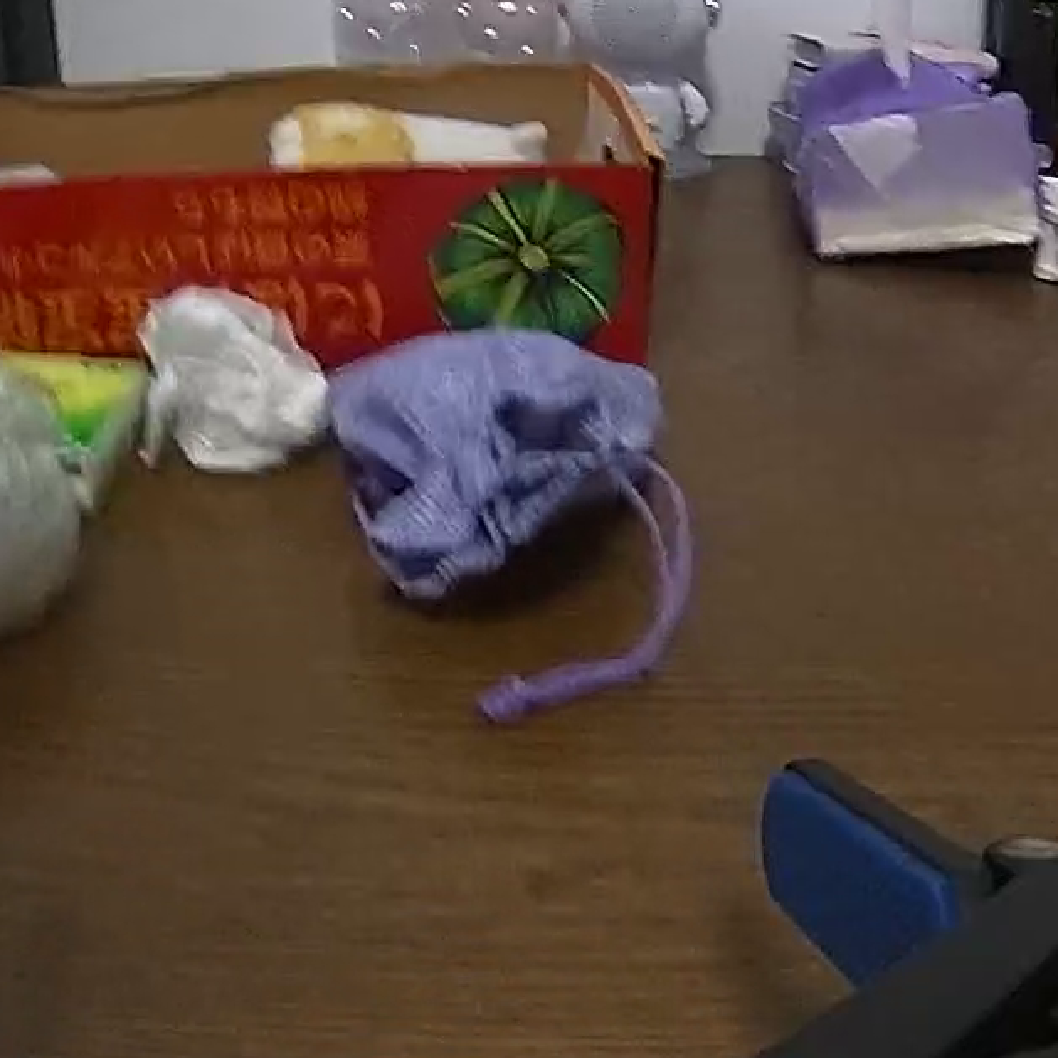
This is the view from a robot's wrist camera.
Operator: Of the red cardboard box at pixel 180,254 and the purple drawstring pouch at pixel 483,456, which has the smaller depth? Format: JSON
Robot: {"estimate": "purple drawstring pouch"}
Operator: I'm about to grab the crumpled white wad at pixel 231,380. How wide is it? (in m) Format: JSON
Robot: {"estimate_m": 0.049}
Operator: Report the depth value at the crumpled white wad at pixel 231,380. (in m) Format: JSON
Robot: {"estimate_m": 0.340}
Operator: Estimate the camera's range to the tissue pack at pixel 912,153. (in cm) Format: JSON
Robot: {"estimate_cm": 46.6}
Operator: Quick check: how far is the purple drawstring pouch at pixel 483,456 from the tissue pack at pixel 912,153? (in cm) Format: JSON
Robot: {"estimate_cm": 31.7}
